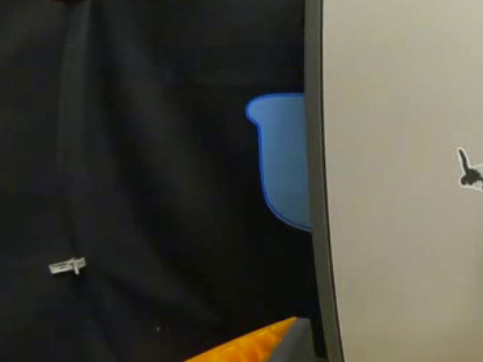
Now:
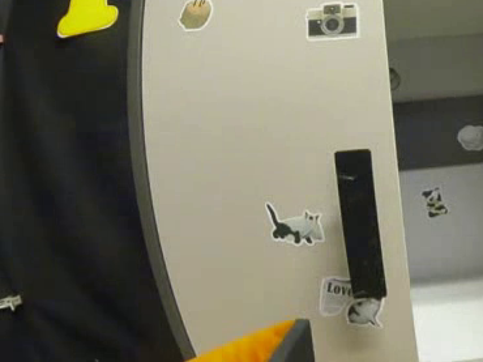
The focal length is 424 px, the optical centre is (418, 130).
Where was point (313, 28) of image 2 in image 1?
out of view
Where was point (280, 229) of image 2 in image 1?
[469, 175]
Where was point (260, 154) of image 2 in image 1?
[457, 99]
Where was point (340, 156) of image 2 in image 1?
out of view
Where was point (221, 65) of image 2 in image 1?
[418, 10]
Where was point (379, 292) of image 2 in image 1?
out of view
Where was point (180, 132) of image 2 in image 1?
[368, 73]
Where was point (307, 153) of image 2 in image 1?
out of view
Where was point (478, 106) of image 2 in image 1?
out of view
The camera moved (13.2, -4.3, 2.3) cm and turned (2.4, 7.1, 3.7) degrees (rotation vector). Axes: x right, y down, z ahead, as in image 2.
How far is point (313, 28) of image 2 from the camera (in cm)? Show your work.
In image 1: out of view, so can't triangulate
Estimated depth ~ 37.8 cm
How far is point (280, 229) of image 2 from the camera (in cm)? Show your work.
In image 1: (469, 175)
Lens distortion: too large to triangulate
Estimated depth ~ 37.7 cm
